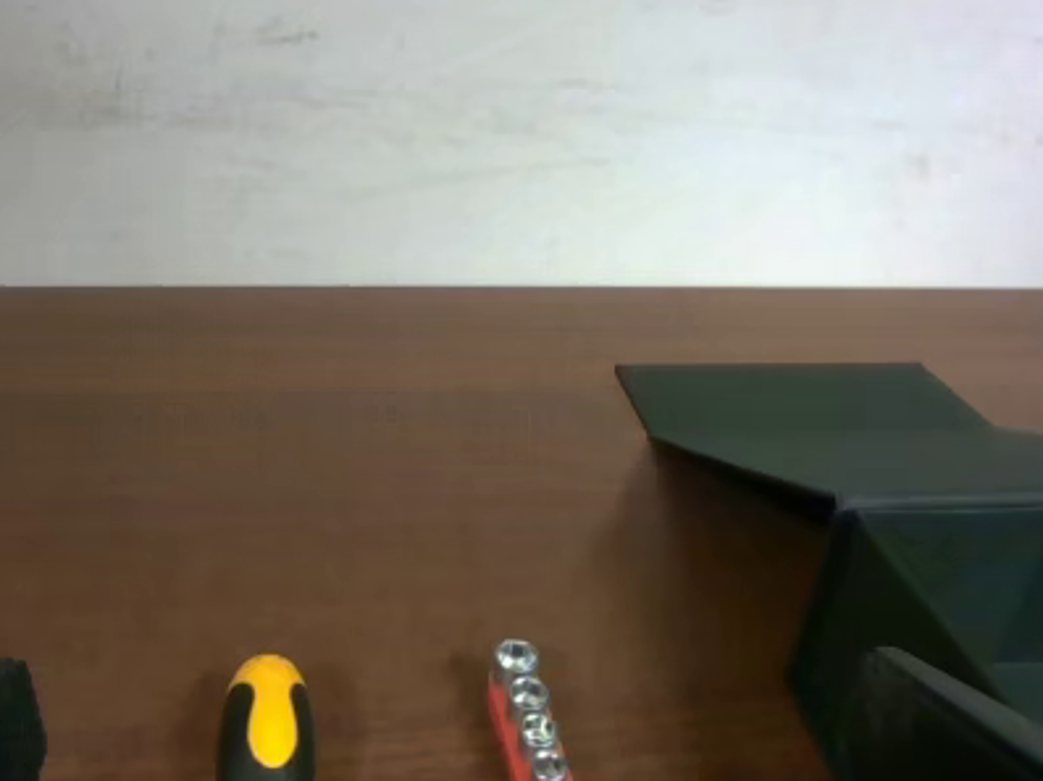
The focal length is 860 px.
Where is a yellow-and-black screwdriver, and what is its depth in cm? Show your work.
Pixel: (269, 753)
Endpoints: (219, 761), (313, 761)
Apparent size = 313 - 219 = 94 px
True size ≈ 2.8 cm
Depth = focal length · true size / apparent size = 860 · 2.8 / 94 = 25.6 cm
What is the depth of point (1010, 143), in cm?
62.2
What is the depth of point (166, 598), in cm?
35.3
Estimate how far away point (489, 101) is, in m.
0.58
